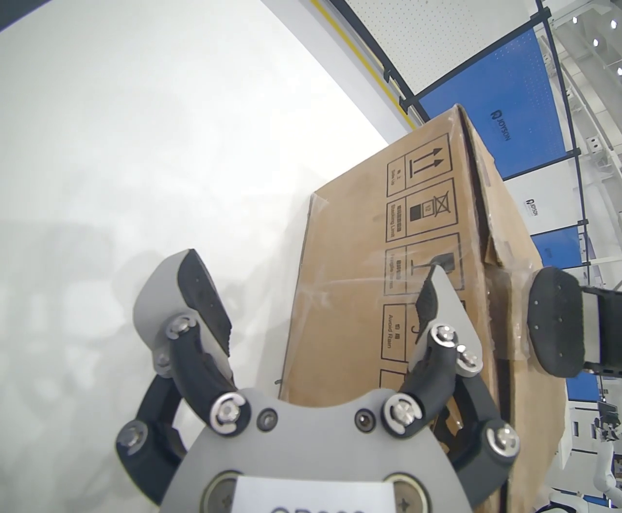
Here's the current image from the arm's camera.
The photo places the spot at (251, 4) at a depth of 26.9 cm.
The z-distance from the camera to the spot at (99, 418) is 12.7 cm.
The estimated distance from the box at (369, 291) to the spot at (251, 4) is 37.6 cm.
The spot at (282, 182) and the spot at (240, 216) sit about 6.7 cm from each other.
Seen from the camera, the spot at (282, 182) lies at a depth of 25.3 cm.
